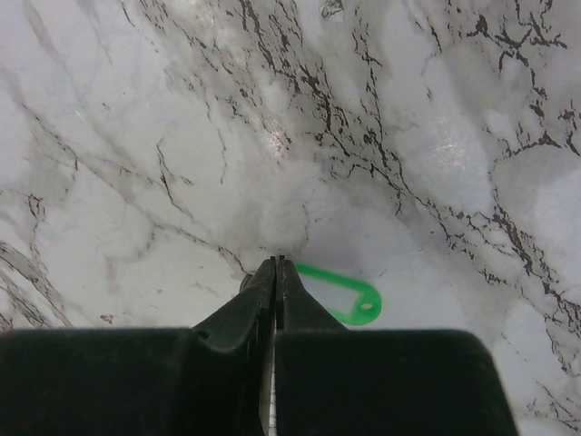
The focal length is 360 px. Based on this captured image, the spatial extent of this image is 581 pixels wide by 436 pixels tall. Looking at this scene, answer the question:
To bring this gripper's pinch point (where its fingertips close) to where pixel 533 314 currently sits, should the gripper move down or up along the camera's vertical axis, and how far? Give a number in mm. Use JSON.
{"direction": "down", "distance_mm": 19}

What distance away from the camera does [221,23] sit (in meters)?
0.111

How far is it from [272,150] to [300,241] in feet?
0.129

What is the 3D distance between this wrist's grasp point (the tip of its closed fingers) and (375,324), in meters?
0.053

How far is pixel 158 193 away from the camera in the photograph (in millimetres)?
146

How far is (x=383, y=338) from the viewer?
0.033 m

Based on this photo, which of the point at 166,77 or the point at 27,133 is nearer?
the point at 166,77

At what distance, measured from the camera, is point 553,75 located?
103 millimetres

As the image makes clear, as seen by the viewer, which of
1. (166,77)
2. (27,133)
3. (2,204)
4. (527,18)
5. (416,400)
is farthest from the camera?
(2,204)

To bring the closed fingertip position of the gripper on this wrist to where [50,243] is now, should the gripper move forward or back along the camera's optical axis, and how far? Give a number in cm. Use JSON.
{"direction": "forward", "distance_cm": 2.1}

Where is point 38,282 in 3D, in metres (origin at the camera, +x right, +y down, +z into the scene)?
(-0.135, 0.033, 0.187)

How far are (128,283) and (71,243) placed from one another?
0.106 feet

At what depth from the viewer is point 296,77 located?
115 millimetres

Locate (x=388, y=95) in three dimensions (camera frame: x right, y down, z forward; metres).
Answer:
(0.031, -0.040, 0.113)

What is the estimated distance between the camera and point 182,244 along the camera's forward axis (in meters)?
0.157

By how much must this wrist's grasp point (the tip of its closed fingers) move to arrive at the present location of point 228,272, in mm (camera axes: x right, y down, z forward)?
(-23, 4, 12)

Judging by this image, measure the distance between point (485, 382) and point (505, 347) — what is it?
154mm

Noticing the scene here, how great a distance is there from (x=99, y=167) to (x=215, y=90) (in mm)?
62

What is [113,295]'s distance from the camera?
0.181 m

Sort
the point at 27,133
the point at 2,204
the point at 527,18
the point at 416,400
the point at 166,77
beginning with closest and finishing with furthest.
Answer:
1. the point at 416,400
2. the point at 527,18
3. the point at 166,77
4. the point at 27,133
5. the point at 2,204

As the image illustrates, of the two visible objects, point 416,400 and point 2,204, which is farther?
point 2,204

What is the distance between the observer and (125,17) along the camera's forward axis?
11.4 centimetres

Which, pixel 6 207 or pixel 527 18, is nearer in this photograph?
pixel 527 18

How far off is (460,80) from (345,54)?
1.42 inches

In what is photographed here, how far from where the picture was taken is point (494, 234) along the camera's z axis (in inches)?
5.16

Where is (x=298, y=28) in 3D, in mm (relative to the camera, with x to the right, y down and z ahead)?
(2, -58, 108)
